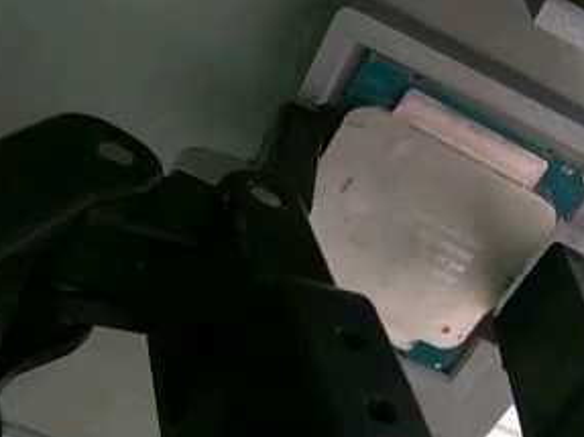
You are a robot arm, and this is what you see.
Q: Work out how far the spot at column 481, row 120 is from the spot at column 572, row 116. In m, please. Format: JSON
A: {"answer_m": 0.016}
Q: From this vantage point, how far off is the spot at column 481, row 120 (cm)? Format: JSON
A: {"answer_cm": 13.8}
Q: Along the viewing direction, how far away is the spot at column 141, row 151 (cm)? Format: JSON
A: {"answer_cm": 11.5}
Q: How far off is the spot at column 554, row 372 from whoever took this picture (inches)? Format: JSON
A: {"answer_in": 5.1}
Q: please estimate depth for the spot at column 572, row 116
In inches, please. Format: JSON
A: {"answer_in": 5.4}
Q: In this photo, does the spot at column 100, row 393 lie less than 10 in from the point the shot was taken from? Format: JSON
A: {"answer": true}
